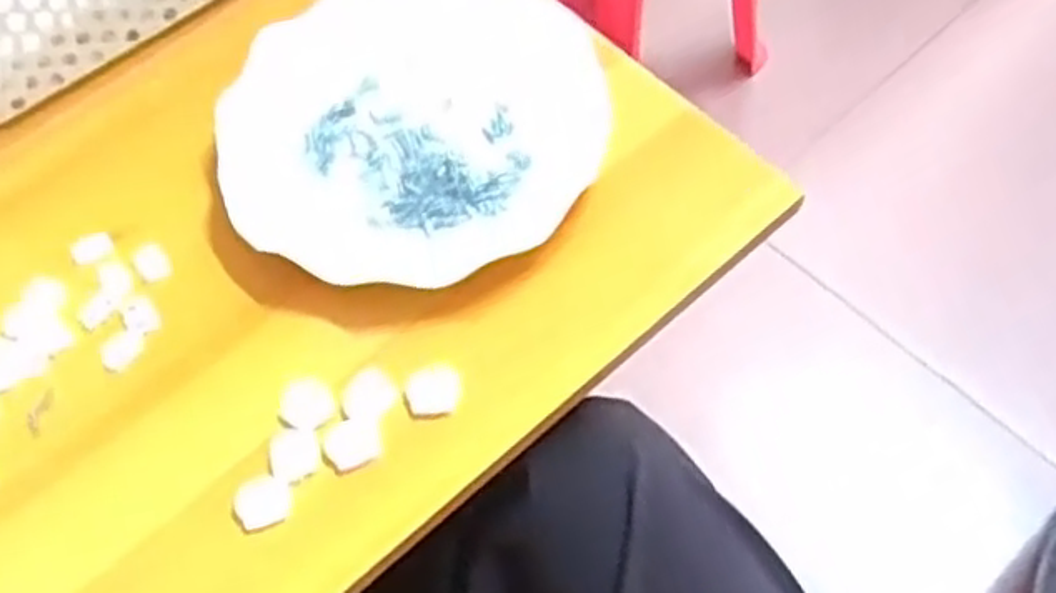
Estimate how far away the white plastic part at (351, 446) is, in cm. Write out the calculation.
Endpoints: (321, 446), (382, 446)
Real size ≈ 2.6 cm
Size in the image = 382 − 321 = 61 px
Focal length ≈ 1040 px
Distance from the camera = focal length × real size ÷ size in the image = 1040 × 2.6 ÷ 61 = 44.3 cm
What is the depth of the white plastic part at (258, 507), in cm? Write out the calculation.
Endpoints: (232, 504), (291, 504)
Real size ≈ 2.5 cm
Size in the image = 291 − 232 = 59 px
Distance from the camera = focal length × real size ÷ size in the image = 1040 × 2.5 ÷ 59 = 44.1 cm
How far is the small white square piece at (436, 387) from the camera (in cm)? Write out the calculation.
Endpoints: (403, 392), (462, 392)
Real size ≈ 2.6 cm
Size in the image = 462 − 403 = 59 px
Distance from the camera = focal length × real size ÷ size in the image = 1040 × 2.6 ÷ 59 = 45.8 cm
